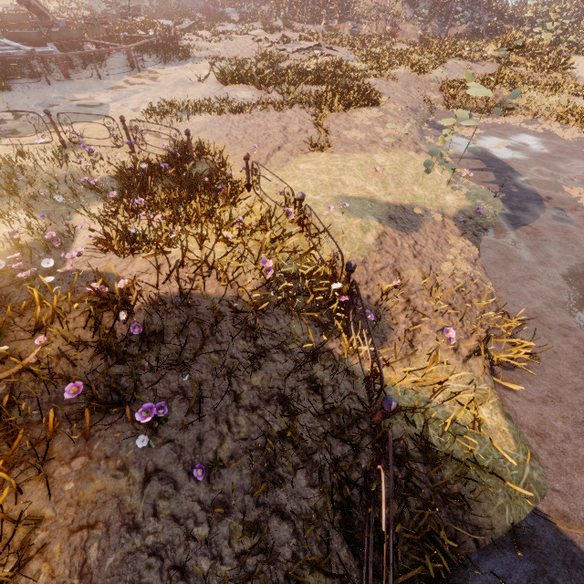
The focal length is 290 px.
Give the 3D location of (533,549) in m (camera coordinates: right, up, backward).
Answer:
(2.71, -2.89, -3.28)

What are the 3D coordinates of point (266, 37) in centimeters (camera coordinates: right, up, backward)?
(-192, 1941, -2230)

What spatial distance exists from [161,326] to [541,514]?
17.3 ft

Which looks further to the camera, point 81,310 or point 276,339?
point 81,310

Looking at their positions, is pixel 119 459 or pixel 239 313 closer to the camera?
pixel 119 459

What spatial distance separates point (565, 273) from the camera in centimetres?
641

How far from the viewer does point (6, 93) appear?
11.4 m

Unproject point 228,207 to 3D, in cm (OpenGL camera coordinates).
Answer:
(-134, 178, -616)

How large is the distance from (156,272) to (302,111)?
31.5 ft

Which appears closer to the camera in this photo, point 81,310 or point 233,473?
point 233,473

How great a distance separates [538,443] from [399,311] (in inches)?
102

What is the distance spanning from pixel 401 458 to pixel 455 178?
336 inches

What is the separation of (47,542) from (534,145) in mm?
16439

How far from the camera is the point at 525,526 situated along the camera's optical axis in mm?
3414

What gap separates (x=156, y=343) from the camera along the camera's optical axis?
385 centimetres

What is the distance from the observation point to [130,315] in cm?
406

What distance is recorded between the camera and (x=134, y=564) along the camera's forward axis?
2.48 m

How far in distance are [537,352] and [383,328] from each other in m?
2.48

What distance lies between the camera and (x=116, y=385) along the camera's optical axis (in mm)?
3277

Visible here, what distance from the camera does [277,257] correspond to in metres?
5.06

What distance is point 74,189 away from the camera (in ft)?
23.7

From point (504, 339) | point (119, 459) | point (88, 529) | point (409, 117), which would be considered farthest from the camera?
point (409, 117)

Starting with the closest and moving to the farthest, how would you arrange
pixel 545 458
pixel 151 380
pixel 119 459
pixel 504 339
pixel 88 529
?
pixel 88 529, pixel 119 459, pixel 151 380, pixel 545 458, pixel 504 339
